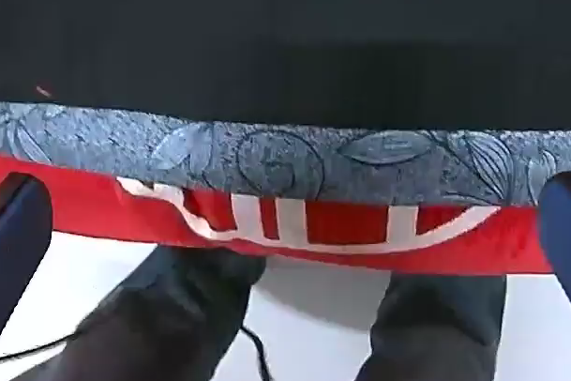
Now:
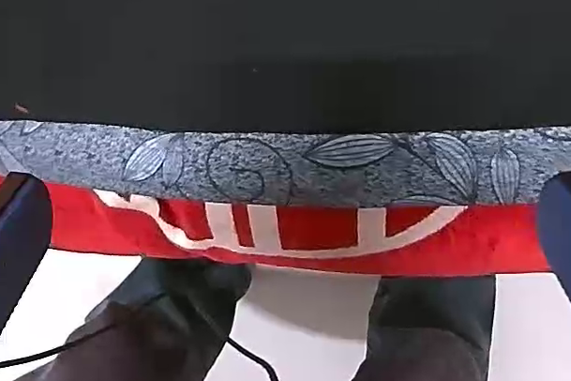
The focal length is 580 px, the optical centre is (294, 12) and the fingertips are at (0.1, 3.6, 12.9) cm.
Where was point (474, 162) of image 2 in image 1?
[512, 163]
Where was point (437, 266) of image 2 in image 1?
[465, 267]
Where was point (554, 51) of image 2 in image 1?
out of view
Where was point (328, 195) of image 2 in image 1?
[360, 191]
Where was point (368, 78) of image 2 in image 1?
[407, 72]
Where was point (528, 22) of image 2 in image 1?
[570, 21]
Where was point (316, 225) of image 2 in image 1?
[345, 220]
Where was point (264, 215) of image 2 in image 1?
[293, 208]
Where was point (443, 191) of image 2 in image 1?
[477, 191]
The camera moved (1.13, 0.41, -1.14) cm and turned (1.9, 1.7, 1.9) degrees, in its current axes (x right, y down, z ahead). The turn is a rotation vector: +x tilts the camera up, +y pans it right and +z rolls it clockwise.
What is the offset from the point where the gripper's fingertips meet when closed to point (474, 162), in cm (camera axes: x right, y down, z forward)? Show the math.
In image 1: (512, 163)
Lens distortion: too large to triangulate
Estimated depth ≈ 30.0 cm
Right of the camera ≈ 9.9 cm
Down from the camera ≈ 8.3 cm
From the fingertips = (right, down, depth) - fingertips = (9.9, 8.3, 30.0) - (0.1, 3.6, 12.9) = (9.8, 4.7, 17.1) cm
Would the fingertips close on that exact spot? no
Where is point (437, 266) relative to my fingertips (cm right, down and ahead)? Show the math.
In image 1: (465, 267)
Lens distortion: too large to triangulate
Estimated depth ≈ 34.6 cm
Right of the camera ≈ 9.4 cm
Down from the camera ≈ 16.7 cm
From the fingertips = (right, down, depth) - fingertips = (9.4, 16.7, 34.6) - (0.1, 3.6, 12.9) = (9.3, 13.1, 21.7) cm
Would the fingertips close on that exact spot? no
